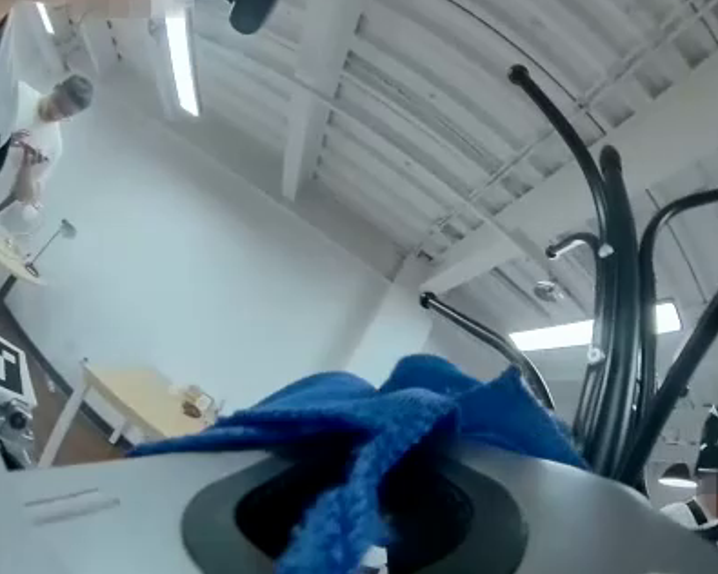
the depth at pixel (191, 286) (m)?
I'd say 2.296 metres.
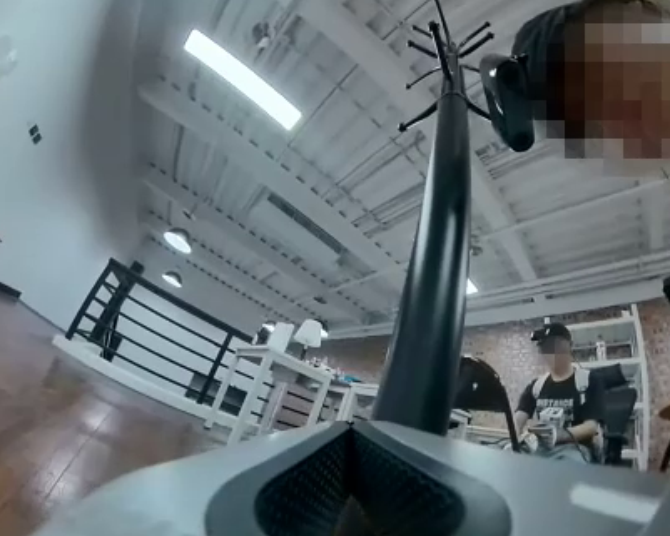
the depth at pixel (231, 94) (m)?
I'd say 2.479 metres.
